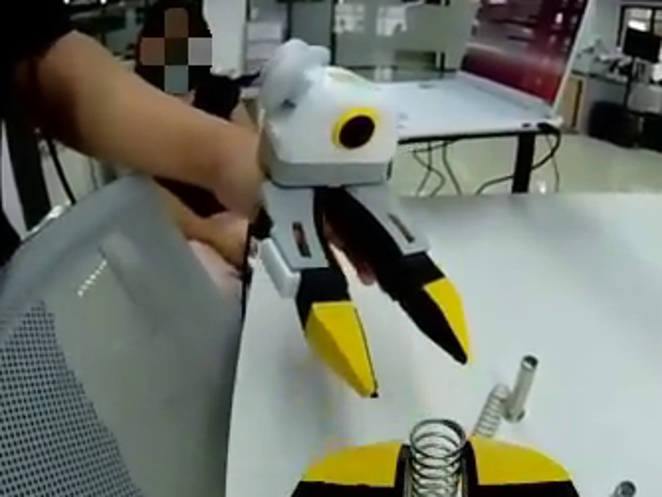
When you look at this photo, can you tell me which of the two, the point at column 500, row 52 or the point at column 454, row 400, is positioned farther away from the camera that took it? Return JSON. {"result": "point at column 500, row 52"}
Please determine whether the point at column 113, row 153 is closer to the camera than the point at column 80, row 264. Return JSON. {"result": false}
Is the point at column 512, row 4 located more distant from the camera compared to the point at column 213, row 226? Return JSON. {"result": false}
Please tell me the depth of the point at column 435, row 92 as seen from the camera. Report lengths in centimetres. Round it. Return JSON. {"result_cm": 67}
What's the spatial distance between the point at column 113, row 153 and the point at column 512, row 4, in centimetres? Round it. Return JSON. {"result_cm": 64}
